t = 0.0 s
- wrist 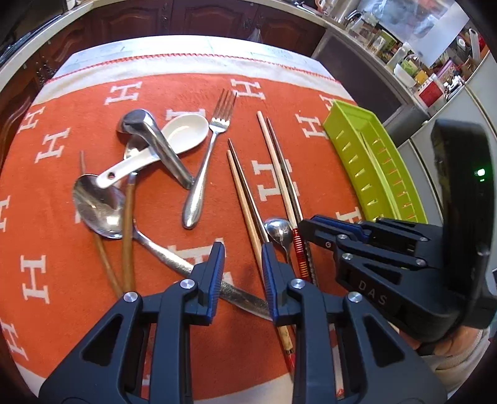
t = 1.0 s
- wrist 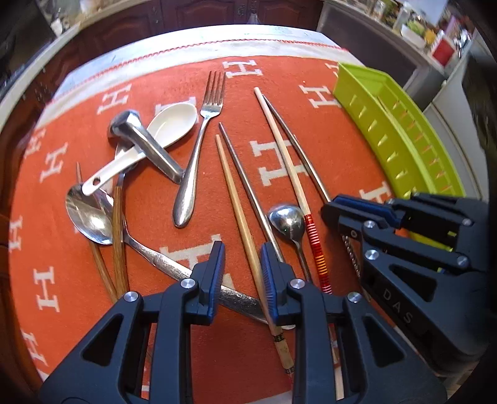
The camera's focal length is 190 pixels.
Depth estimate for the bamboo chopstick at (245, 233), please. 0.130 m
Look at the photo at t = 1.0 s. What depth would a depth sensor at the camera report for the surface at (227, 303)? 0.112 m
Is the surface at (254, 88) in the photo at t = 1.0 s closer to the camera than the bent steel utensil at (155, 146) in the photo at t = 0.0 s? No
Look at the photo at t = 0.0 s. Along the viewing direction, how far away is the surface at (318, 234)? 0.143 m
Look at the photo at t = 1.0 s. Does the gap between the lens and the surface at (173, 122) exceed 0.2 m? No
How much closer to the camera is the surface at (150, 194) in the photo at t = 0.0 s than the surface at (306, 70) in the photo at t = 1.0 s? 0.075 m
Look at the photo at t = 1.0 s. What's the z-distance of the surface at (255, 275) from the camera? 0.120 m
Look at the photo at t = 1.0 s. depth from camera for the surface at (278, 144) 0.162 m
